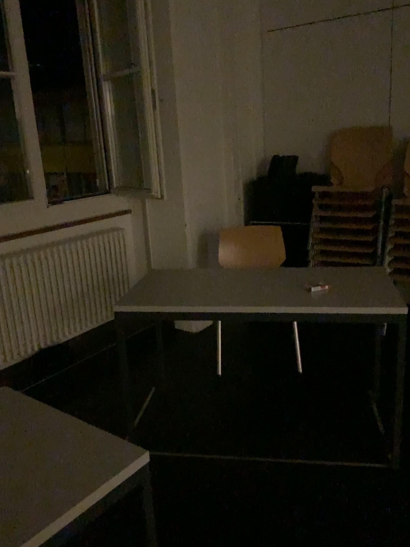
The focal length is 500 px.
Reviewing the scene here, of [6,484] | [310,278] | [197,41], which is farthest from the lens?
[197,41]

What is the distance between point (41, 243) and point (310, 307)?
1741 mm

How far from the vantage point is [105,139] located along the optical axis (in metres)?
3.51

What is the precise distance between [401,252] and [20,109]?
2.51 metres

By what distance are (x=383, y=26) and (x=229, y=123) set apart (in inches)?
49.0

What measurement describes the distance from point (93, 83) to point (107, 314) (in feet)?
5.22

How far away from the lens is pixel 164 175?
3319 millimetres

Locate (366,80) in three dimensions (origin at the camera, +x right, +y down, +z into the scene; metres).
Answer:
(1.16, -1.38, 3.56)

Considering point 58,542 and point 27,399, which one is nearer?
point 58,542

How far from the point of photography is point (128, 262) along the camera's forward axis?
3.69 meters

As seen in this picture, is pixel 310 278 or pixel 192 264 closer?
pixel 310 278

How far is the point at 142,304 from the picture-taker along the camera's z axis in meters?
2.12

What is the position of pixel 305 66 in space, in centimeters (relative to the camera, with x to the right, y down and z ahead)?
(76, -157, 379)

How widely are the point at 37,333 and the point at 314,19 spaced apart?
116 inches

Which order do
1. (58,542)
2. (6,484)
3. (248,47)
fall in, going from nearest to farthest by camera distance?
1. (58,542)
2. (6,484)
3. (248,47)

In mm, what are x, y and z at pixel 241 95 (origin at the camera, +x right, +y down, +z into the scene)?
(291, -1410, 3937)

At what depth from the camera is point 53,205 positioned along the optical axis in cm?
324

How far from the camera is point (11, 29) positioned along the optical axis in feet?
9.25

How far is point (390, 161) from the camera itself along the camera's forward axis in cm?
360

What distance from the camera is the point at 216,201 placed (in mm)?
3785

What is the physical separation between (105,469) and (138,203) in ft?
8.99

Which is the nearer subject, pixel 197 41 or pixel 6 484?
pixel 6 484

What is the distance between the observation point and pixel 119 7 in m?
3.13
